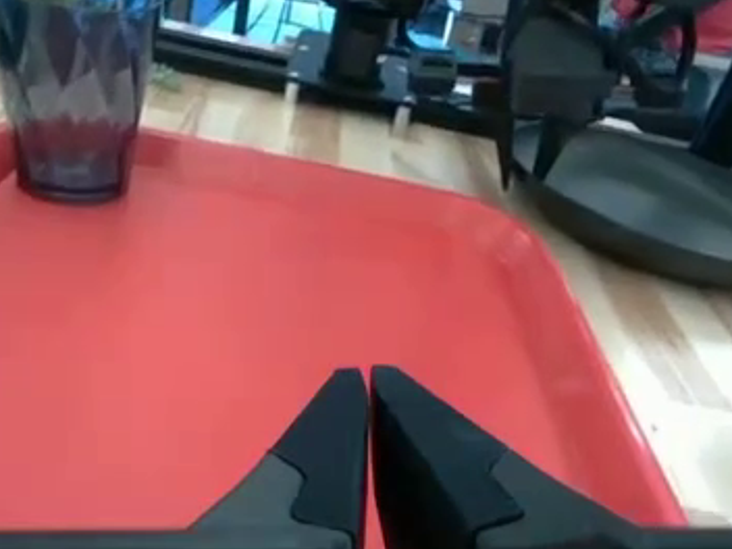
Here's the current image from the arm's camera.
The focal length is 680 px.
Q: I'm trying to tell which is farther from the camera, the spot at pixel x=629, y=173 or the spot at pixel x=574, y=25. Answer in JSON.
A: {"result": "spot at pixel x=629, y=173"}
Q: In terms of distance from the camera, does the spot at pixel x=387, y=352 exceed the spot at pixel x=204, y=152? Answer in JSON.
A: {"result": false}
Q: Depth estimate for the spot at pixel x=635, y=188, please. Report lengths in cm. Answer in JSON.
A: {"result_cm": 63.1}
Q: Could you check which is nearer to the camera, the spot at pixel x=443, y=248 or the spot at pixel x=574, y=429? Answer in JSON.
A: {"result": "spot at pixel x=574, y=429"}
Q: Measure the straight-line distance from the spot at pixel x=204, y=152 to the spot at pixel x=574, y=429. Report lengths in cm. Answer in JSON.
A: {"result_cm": 27.1}
